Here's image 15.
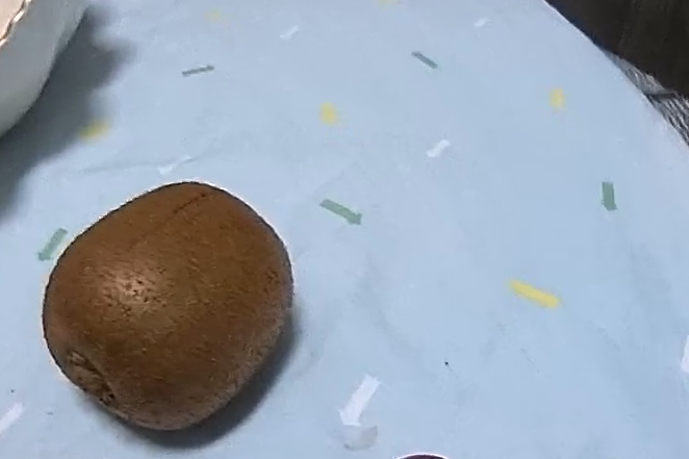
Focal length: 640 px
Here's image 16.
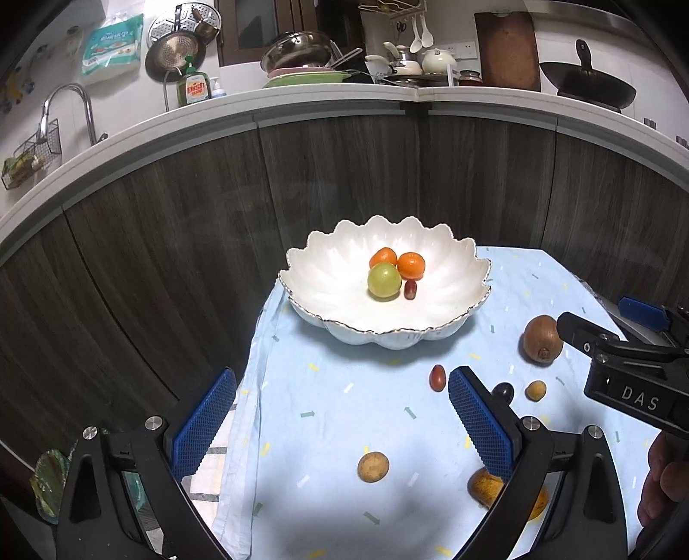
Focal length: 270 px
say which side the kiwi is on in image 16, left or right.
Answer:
right
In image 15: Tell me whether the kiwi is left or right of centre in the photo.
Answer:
left
